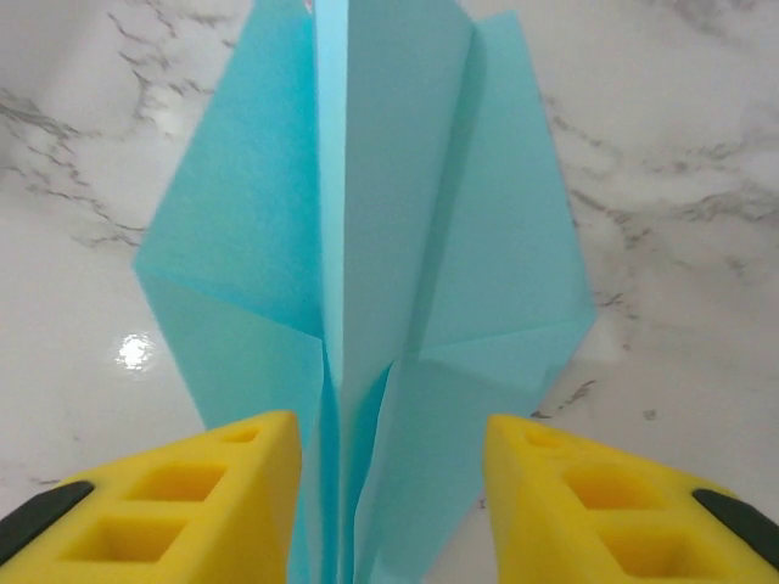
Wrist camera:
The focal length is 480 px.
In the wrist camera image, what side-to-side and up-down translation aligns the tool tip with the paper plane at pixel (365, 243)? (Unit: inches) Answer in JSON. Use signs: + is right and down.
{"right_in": -0.3, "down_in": -1.0}
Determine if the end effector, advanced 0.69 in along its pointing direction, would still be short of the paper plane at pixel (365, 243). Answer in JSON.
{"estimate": true}
